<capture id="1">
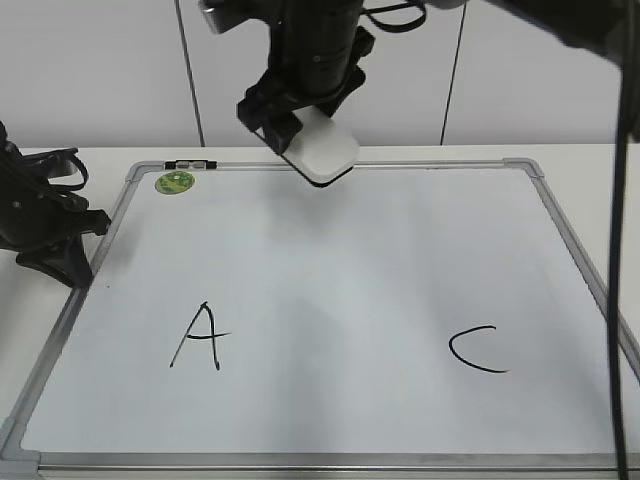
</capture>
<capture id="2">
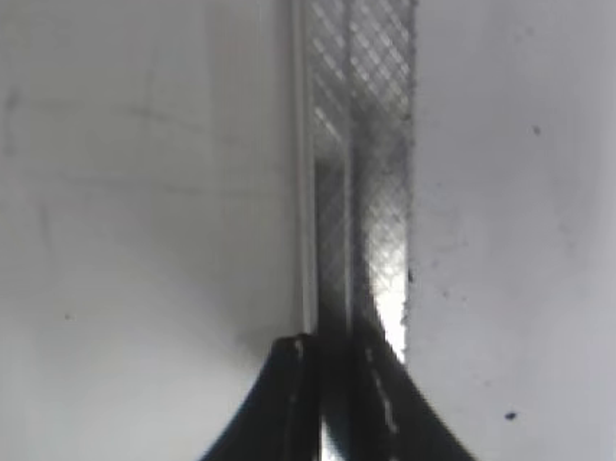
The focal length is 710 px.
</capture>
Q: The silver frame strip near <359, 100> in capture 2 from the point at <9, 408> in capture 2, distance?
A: About 78 mm
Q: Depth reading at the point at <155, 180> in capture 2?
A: About 112 mm
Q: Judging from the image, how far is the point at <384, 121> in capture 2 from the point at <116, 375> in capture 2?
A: About 63 mm
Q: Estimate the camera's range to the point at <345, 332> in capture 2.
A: About 119 mm
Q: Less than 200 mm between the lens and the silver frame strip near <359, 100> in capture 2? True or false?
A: True
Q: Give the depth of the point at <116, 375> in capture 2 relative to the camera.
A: About 123 mm
